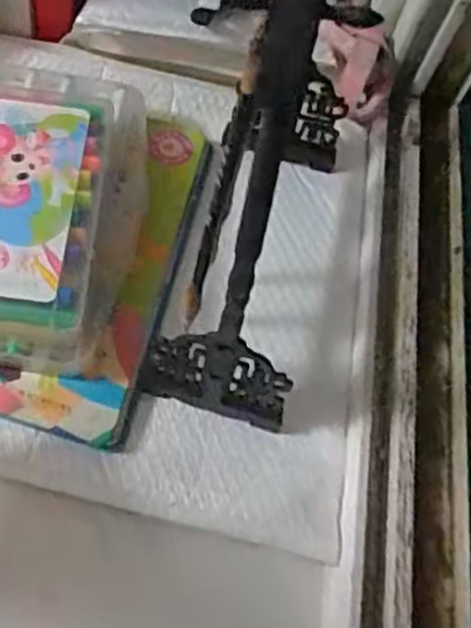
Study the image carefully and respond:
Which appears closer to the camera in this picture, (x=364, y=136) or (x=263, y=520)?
(x=263, y=520)

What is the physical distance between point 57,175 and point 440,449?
0.328m

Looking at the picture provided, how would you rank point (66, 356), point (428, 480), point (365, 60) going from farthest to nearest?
1. point (365, 60)
2. point (428, 480)
3. point (66, 356)

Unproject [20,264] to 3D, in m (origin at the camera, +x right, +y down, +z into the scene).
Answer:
(-0.143, -0.032, 0.450)

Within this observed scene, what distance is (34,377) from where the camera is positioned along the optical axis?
48.3 centimetres

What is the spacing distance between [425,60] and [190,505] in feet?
1.385

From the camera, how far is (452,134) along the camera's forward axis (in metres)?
0.644

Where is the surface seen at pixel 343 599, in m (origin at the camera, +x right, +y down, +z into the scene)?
(0.062, 0.173, 0.480)

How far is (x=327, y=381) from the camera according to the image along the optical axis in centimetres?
53.8

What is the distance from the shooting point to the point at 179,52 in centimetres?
61.7

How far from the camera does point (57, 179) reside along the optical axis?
1.592 feet

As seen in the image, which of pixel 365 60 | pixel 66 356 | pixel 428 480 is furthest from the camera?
pixel 365 60

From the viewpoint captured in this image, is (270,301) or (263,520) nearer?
(263,520)

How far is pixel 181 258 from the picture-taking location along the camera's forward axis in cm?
55.8

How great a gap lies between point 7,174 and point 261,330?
0.225 m

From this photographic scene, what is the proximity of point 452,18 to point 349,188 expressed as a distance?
0.522 ft

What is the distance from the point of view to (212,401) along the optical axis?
494 millimetres

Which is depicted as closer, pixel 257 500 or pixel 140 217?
pixel 257 500

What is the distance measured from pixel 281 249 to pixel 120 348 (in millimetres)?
159

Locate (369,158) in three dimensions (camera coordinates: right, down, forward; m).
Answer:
(0.114, -0.138, 0.628)

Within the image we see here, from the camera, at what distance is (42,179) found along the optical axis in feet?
1.588

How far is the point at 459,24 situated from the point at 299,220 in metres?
0.206

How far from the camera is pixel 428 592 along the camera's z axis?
0.496 metres
